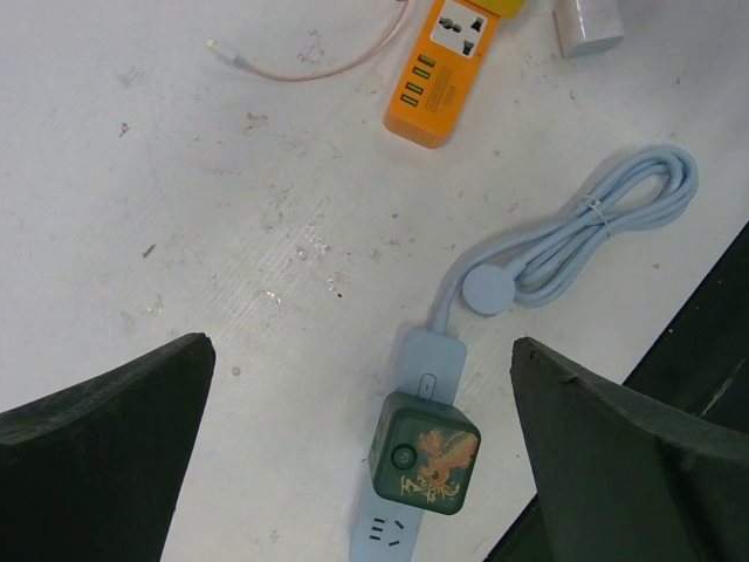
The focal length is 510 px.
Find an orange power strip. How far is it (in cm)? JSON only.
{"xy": [461, 24], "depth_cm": 35.9}
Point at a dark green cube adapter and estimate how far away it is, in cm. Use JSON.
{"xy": [426, 438], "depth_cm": 30.0}
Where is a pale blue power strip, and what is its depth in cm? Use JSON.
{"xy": [530, 281], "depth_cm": 36.9}
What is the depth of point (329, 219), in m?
0.38
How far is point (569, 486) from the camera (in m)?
0.10
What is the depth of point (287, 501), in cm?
37.8
